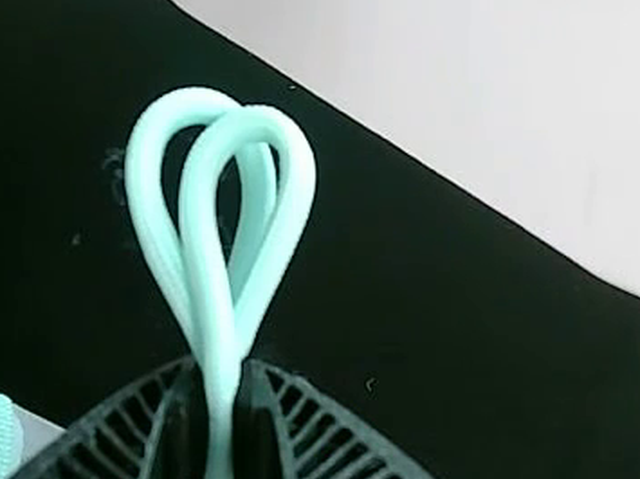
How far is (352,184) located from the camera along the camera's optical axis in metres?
0.56

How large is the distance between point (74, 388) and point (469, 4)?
0.33m

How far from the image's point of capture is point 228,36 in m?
0.55

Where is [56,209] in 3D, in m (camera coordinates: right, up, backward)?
(-0.160, 0.018, -0.489)

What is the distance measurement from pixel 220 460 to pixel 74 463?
0.120 feet

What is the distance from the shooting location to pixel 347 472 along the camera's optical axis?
0.10 meters

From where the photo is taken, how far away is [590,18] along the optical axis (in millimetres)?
522

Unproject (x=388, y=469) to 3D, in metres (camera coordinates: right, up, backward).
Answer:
(0.009, -0.029, -0.104)

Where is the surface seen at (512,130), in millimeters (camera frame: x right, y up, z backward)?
(125, 71, -544)

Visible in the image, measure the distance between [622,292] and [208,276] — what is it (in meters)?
0.50

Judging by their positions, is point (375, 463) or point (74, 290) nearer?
point (375, 463)

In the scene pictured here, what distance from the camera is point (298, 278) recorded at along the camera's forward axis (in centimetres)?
50.8

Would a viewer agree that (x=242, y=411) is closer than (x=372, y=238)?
Yes

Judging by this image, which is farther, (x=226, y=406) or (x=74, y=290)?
(x=74, y=290)

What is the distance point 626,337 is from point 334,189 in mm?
213

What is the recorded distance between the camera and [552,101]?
53.7 cm

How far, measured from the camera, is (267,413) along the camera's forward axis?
120 mm

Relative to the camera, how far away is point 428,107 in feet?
1.79

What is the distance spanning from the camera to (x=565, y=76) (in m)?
0.53

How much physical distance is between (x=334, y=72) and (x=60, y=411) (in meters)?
0.28

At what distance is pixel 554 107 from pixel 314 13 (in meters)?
0.17
